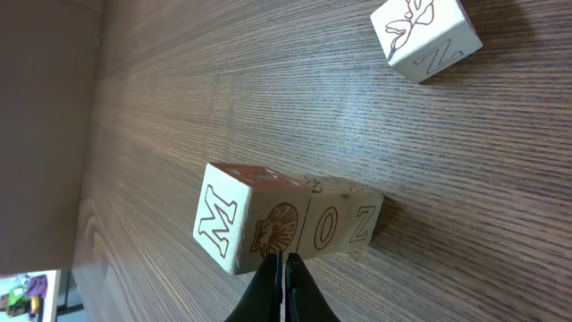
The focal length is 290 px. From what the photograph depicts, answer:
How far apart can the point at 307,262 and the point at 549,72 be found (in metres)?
0.153

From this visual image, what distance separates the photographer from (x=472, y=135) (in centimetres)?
12.6

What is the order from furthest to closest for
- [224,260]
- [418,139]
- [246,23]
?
[246,23]
[418,139]
[224,260]

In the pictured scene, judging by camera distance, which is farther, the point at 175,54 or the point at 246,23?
the point at 175,54

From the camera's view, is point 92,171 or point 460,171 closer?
point 460,171

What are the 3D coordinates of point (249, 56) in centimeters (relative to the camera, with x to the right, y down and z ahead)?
(-2.9, -8.9, 25.1)

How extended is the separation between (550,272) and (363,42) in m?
0.137

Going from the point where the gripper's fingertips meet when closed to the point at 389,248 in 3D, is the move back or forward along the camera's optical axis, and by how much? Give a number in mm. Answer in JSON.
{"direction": "forward", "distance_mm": 54}

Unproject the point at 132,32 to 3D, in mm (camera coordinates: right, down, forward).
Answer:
(-271, -229, 517)

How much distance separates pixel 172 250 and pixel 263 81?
0.227 meters

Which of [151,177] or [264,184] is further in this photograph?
[151,177]

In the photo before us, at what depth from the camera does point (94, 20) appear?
2.345 ft

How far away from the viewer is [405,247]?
14.3 centimetres

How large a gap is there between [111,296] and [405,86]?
0.577m

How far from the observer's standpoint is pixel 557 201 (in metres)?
0.105

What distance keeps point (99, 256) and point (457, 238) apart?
65.1 centimetres

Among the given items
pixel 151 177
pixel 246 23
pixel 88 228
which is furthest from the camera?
pixel 88 228

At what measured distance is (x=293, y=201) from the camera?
4.00 inches

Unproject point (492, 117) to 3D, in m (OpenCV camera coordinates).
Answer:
(0.088, -0.018, 0.121)

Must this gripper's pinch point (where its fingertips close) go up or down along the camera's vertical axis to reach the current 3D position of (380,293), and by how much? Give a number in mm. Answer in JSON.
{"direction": "down", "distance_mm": 35}

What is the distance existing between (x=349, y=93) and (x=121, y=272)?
0.479 meters

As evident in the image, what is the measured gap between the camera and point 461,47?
0.120m

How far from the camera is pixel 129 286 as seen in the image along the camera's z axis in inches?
17.15

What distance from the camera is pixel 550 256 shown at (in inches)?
4.13

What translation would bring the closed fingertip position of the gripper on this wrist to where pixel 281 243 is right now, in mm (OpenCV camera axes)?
(0, -5, 9)

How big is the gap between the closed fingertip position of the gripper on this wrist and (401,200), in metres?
0.080

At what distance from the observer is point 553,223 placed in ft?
0.345
